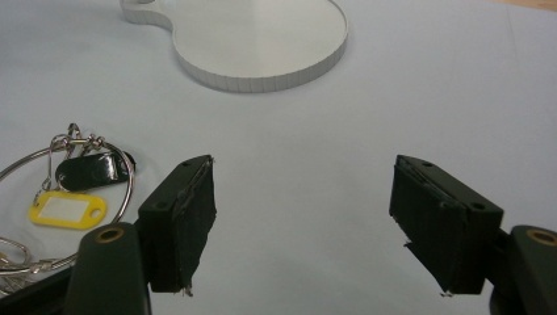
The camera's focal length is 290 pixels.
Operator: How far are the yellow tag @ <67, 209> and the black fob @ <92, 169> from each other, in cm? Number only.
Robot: 3
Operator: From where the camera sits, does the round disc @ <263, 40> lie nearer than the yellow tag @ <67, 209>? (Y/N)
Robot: N
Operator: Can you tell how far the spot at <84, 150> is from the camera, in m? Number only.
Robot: 0.19
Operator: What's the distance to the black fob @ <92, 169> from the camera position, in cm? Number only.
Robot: 19
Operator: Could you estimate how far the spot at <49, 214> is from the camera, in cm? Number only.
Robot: 18
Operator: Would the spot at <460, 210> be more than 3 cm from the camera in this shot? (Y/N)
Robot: Y
